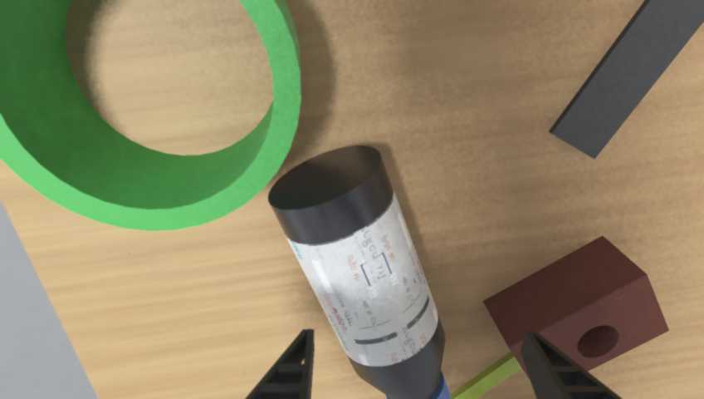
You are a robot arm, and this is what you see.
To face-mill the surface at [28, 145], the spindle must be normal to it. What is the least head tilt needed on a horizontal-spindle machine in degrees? 0
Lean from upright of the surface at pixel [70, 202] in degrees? 90
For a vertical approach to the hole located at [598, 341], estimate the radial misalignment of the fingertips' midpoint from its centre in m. 0.11
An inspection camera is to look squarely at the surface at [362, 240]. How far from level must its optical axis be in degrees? 74
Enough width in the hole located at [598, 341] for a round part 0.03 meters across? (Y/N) N
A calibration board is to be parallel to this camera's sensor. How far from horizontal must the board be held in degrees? 27
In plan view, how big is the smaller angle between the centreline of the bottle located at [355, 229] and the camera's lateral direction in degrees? 70
